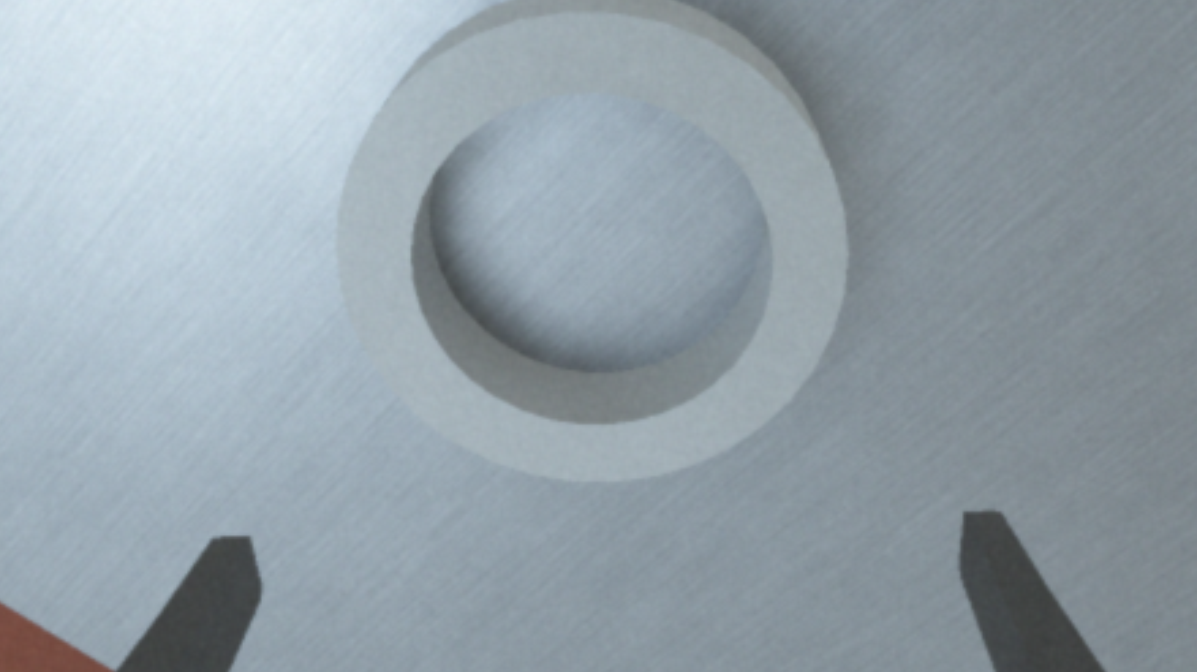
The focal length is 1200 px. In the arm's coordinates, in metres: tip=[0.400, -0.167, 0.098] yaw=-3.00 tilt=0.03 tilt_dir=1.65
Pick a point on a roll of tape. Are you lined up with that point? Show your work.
Roll of tape: pixel (540, 395)
Where the gripper would land: (623, 219)
Gap right in the picture ≈ -0.021 m
Gap up in the picture ≈ -0.036 m
Picture right, in the arm's axes = (cos(yaw), sin(yaw)) = (cos(-3.00), sin(-3.00)) = (-0.990, -0.141)
Picture up, in the arm's axes = (-sin(yaw), cos(yaw)) = (0.141, -0.990)
Move = gap right × picture right + gap up × picture up = -0.021 × (-0.990, -0.141) + (-0.036) × (0.141, -0.990) = (0.016, 0.039) m
Goal = tip + move = (0.400, -0.167) + (0.016, 0.039) = (0.416, -0.128) m
Distance to move = √(0.016² + 0.039²) = 0.042 m
Lined up (within 0.02 m)? 0.042 ≥ 0.02, so no
